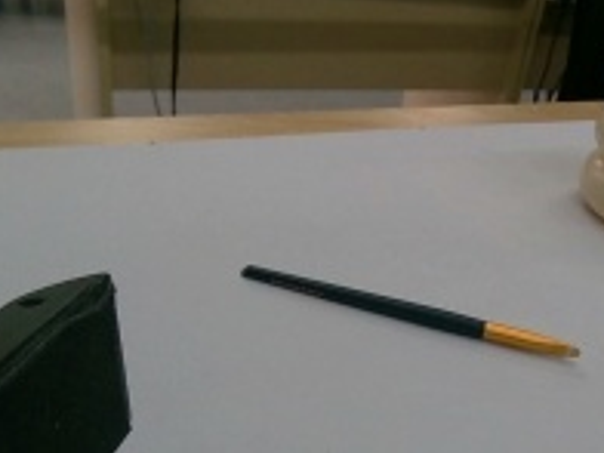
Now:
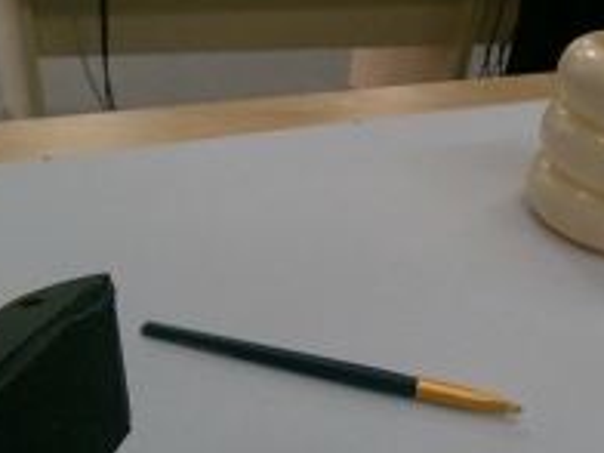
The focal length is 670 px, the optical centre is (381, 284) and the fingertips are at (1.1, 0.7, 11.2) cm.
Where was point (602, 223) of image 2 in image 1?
out of view
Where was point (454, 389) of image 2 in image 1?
[518, 332]
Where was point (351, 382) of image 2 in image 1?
[424, 323]
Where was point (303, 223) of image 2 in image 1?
[376, 203]
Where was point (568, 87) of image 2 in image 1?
out of view
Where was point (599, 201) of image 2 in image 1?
out of view
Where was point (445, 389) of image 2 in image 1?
[510, 332]
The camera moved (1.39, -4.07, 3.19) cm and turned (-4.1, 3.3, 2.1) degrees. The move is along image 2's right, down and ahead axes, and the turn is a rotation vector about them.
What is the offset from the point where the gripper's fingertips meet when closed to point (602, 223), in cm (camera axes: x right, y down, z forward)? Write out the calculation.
Match in image 1: out of view, so can't triangulate
Estimated depth ≈ 35.3 cm
Right of the camera = (x - centre x) × depth / focal length = (602 - 381) × 35.3 / 670 = 11.6 cm
Down from the camera = (y - centre y) × depth / focal length = (223 - 284) × 35.3 / 670 = -3.2 cm
Offset = (right, down, depth) - fingertips = (11.6, -3.2, 35.3) - (1.1, 0.7, 11.2) = (10.5, -3.9, 24.1) cm
Between the fingers? no
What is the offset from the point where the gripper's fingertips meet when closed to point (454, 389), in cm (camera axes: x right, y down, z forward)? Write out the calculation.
Match in image 1: (518, 332)
Lens distortion: small
With the camera's turn undone = (518, 332) rotated by (4.1, -3.3, -2.1) degrees = (479, 279)
Parallax in y = 279 - 389 = -110 px
Pixels from centre = 279 - 284 = -5 px
Depth = (focal length × move down - pixels from centre × move ahead) / parallax = (670 × (-4.07) - (-5) × 3.19) / (-110) = (-2726.9 - (-15.95)) / (-110) = -2710.95 / (-110) = 24.6 cm
Right of the camera = (x - centre x) × depth / focal length = (454 - 381) × 24.6 / 670 = 2.7 cm
Down from the camera = (y - centre y) × depth / focal length = (389 - 284) × 24.6 / 670 = 3.9 cm
Offset = (right, down, depth) - fingertips = (2.7, 3.9, 24.6) - (1.1, 0.7, 11.2) = (1.6, 3.2, 13.4) cm
Between the fingers? no
